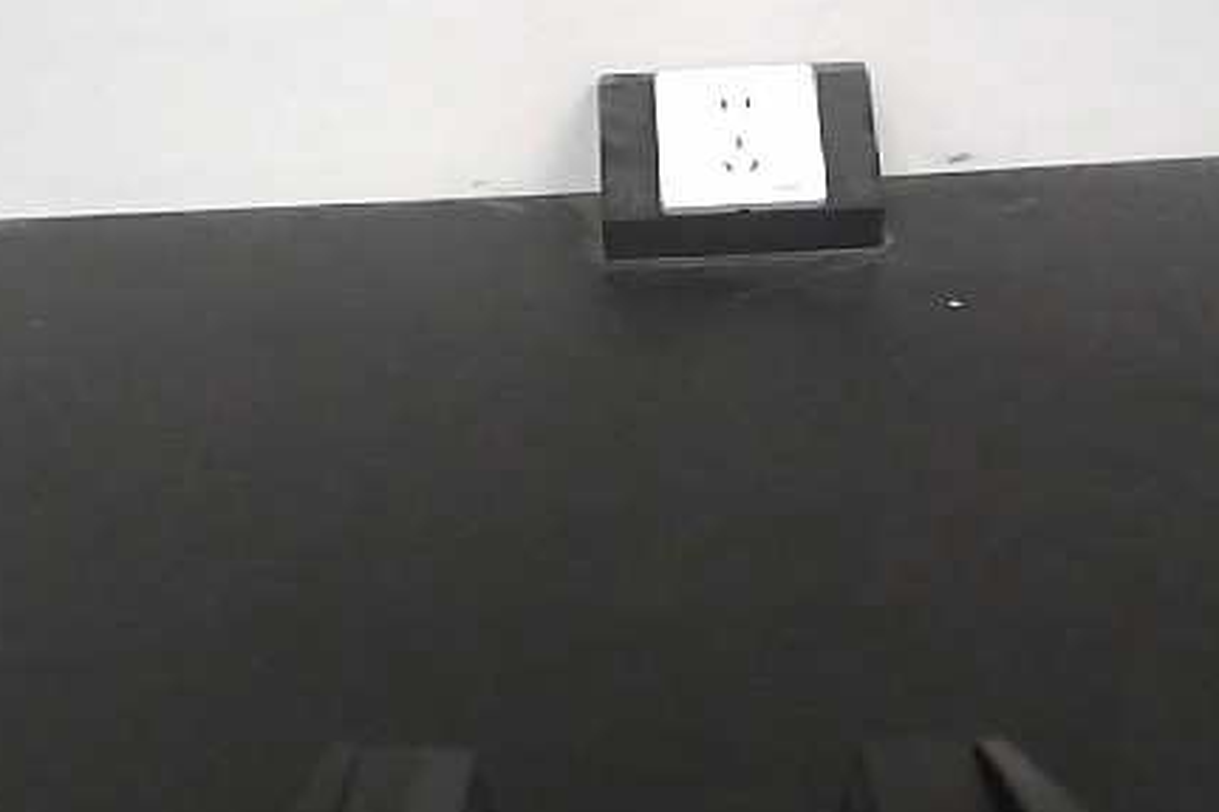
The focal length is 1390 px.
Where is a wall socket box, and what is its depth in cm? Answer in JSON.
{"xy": [725, 159], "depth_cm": 73.6}
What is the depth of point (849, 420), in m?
0.607
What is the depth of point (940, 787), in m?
0.105
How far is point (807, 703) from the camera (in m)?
0.471
